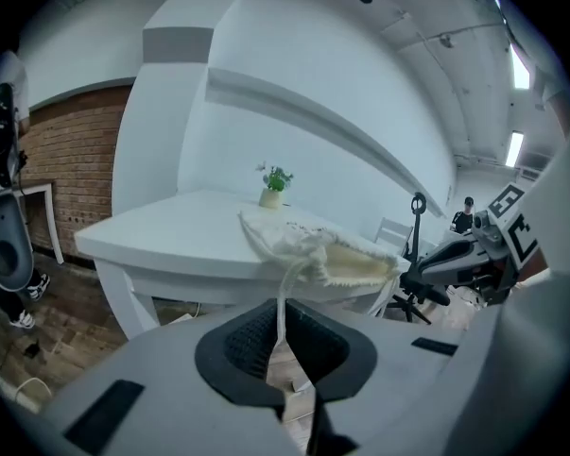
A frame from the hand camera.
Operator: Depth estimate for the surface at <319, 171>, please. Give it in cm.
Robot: roughly 110.2 cm
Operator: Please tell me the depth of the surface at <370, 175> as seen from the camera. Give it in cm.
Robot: roughly 131.5 cm
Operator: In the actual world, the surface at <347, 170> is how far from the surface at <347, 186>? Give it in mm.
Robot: roughly 148 mm
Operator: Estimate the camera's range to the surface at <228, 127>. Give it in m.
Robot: roughly 0.771 m
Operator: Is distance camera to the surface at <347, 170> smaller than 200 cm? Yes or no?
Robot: yes
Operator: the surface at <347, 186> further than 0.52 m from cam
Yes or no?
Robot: yes
